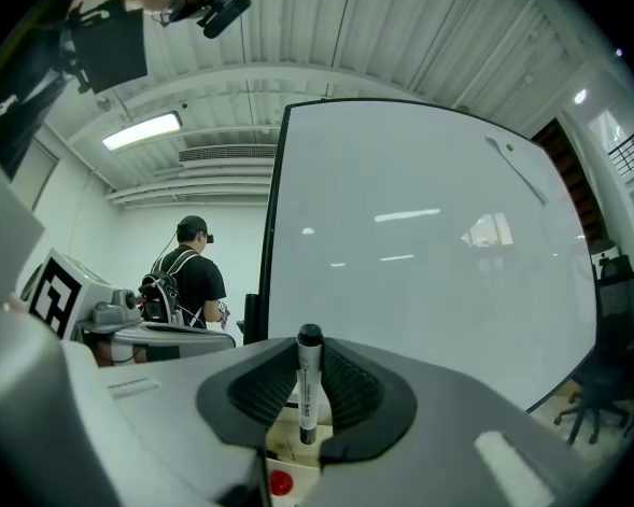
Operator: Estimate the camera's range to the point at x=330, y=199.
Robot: ~29.8cm
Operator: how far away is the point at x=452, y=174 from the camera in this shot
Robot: ~28.8cm
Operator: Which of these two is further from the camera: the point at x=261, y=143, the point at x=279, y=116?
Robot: The point at x=261, y=143
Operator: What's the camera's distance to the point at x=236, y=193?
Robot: ~216.2cm
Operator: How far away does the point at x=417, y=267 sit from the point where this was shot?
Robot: ~24.8cm
